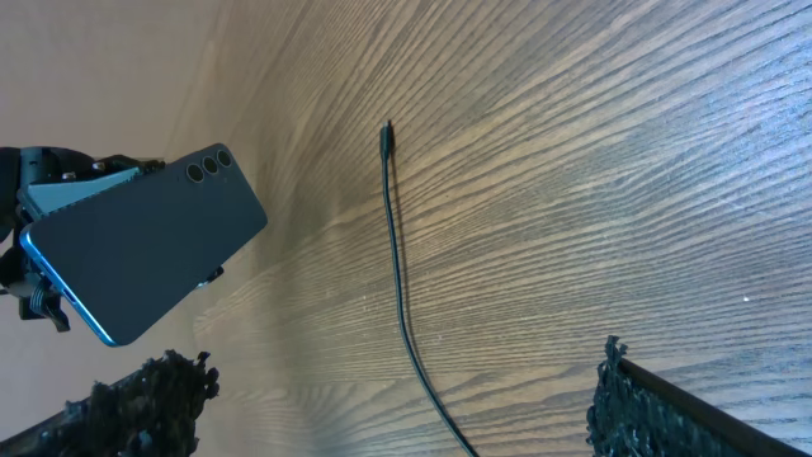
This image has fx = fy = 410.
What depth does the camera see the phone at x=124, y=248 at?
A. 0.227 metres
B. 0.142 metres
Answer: A
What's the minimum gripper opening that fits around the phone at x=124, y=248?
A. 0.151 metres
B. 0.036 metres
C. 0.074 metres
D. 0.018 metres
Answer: C
